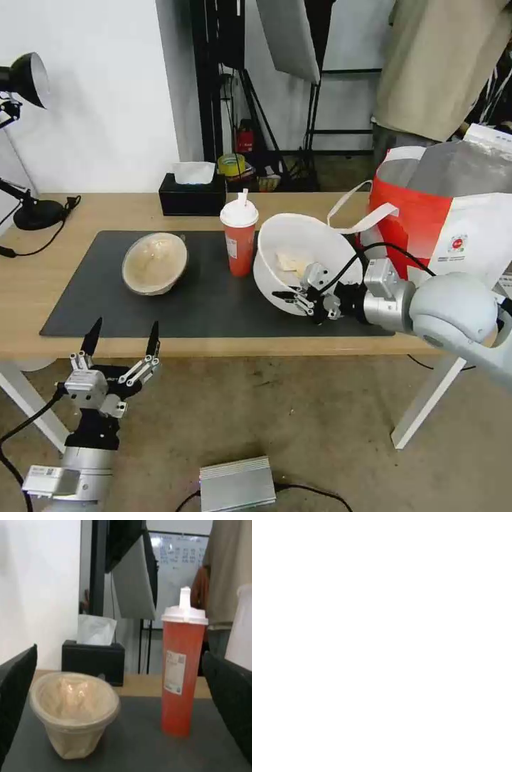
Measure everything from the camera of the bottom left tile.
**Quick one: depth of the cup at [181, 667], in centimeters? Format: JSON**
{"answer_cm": 41}

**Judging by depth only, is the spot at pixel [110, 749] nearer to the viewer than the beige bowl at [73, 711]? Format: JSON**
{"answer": true}

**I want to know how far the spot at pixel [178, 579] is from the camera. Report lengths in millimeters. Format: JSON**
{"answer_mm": 2819}

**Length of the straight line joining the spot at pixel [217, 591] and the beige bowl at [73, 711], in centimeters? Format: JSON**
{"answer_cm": 110}

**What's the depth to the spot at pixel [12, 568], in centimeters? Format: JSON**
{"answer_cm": 75}

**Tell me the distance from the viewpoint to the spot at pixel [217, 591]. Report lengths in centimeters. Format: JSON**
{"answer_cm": 127}

